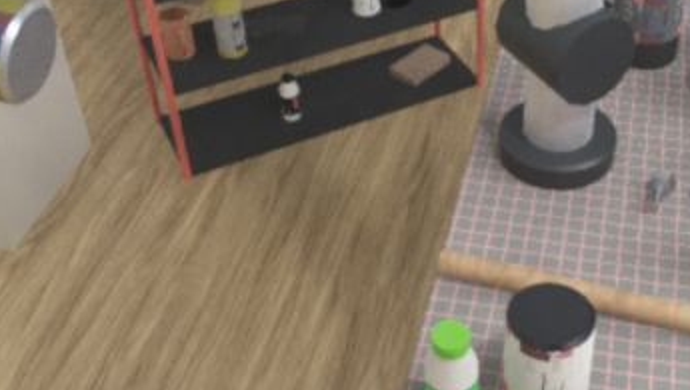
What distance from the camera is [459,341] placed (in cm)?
81.5

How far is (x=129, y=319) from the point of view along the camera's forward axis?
7.301 ft

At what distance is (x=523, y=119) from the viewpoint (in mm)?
1143

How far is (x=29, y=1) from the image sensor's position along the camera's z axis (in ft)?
2.389

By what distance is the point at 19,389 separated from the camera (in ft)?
6.947

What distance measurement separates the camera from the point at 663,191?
3.489ft
